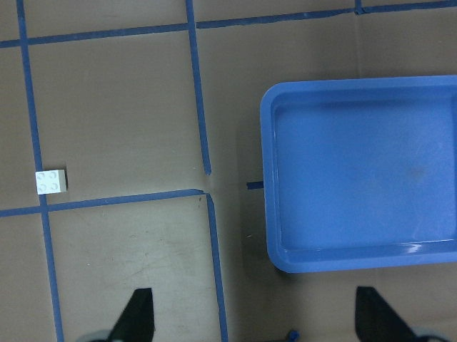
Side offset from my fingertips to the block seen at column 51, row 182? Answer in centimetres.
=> left 27.0 centimetres
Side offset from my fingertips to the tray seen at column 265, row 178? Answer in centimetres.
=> right 3.6 centimetres
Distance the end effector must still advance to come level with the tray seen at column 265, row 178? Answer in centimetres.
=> 29.9 centimetres
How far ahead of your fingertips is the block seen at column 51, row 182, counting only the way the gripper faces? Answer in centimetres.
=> 31.8 centimetres
